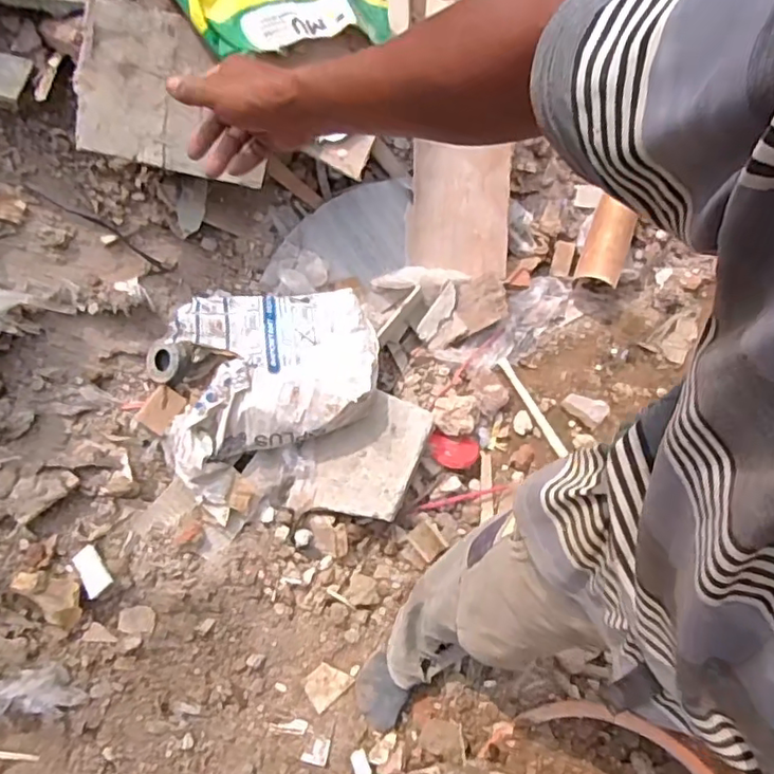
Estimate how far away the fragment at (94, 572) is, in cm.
102.8
